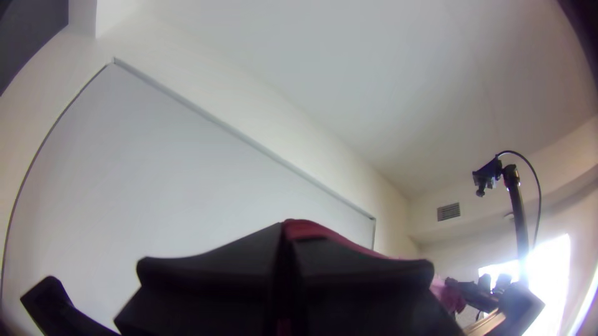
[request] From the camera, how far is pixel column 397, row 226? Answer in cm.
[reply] 153.6 centimeters.
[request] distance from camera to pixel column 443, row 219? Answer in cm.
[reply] Approximately 142.9 centimeters.
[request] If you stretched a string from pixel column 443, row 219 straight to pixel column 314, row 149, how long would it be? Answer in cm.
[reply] The distance is about 132.9 centimeters.
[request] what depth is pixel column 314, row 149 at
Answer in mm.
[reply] 1165 millimeters.
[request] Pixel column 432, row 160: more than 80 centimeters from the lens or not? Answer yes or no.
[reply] yes
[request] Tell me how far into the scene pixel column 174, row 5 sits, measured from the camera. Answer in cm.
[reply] That's 70.9 centimeters.
